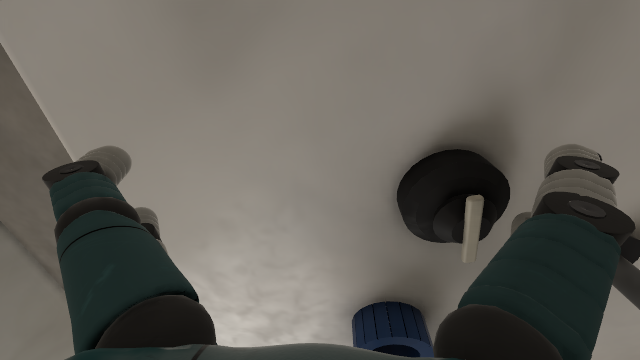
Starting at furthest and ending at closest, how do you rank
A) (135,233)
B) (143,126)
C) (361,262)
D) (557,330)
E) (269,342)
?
(269,342), (361,262), (143,126), (135,233), (557,330)

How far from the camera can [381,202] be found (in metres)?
0.191

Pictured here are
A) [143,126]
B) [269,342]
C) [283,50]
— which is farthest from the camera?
[269,342]

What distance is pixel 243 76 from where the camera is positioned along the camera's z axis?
14.7 centimetres

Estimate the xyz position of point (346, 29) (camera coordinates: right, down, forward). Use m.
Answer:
(0.014, -0.082, 0.132)

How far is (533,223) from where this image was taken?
0.062 meters

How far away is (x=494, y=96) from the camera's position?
0.146 m

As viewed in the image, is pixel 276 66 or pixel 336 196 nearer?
pixel 276 66

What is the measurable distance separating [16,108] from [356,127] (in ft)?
5.001

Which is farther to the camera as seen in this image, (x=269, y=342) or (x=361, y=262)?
(x=269, y=342)

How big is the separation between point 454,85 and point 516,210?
0.117 metres

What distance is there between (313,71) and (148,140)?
12.6 centimetres

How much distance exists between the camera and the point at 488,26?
0.128 meters

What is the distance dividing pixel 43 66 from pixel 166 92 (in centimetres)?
7.4

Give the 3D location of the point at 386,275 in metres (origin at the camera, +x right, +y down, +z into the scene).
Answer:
(0.064, 0.093, 0.236)

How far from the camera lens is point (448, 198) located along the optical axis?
0.154 m

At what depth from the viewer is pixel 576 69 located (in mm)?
137

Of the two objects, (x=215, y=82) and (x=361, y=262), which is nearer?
(x=215, y=82)

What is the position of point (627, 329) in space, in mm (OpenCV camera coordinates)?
(333, 162, 264)

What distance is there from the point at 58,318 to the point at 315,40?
2.486m

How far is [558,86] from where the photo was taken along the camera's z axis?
0.466 ft

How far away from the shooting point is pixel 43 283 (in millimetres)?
1530

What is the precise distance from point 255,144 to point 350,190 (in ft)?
0.255
